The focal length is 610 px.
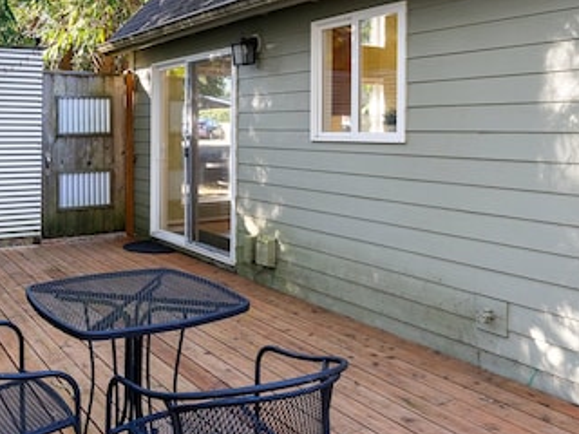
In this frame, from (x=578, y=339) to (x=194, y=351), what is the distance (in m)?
1.91

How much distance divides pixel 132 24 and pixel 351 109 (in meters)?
3.52

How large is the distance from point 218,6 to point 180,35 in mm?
1128

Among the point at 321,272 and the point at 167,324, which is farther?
the point at 321,272

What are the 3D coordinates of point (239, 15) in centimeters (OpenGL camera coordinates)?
(-39, 159, -467)

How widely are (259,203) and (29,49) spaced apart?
318 centimetres

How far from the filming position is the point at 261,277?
5162 millimetres

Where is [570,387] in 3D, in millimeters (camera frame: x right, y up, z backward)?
(1279, -776, -3267)

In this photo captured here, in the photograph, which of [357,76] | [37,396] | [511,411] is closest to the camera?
[37,396]

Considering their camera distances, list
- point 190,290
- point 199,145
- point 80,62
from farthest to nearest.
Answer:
1. point 80,62
2. point 199,145
3. point 190,290

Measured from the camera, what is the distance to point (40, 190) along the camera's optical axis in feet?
21.1

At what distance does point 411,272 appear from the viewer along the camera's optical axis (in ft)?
12.9

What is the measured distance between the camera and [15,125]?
20.2ft

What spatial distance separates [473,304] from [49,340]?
242cm

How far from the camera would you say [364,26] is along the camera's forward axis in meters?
4.08

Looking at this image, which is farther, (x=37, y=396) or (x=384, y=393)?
(x=384, y=393)

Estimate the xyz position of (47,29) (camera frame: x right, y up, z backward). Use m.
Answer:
(-3.97, 3.07, -9.30)

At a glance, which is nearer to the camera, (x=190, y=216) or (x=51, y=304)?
(x=51, y=304)

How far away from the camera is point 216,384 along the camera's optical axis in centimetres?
316

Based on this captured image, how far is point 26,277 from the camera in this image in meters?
5.08

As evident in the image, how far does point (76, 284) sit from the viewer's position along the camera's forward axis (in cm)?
247

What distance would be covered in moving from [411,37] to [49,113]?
4329 millimetres

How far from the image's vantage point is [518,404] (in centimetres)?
322
